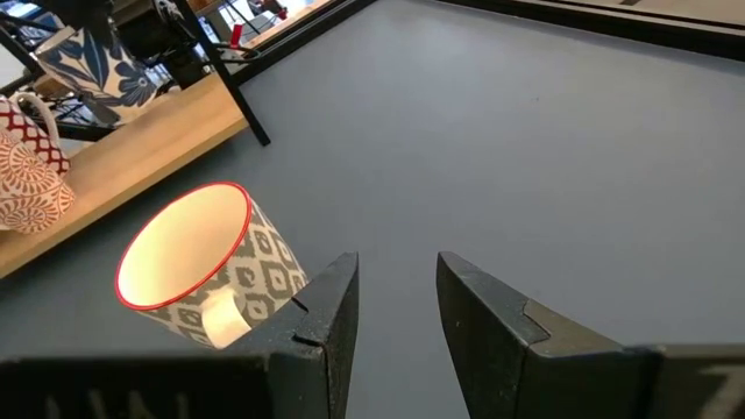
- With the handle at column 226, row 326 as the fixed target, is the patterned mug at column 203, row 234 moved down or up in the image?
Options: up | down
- down
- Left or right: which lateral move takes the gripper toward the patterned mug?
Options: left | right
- left
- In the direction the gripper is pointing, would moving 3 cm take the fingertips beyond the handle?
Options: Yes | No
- No
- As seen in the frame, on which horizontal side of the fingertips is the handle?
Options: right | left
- left
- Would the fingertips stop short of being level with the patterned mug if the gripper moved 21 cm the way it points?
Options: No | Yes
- No
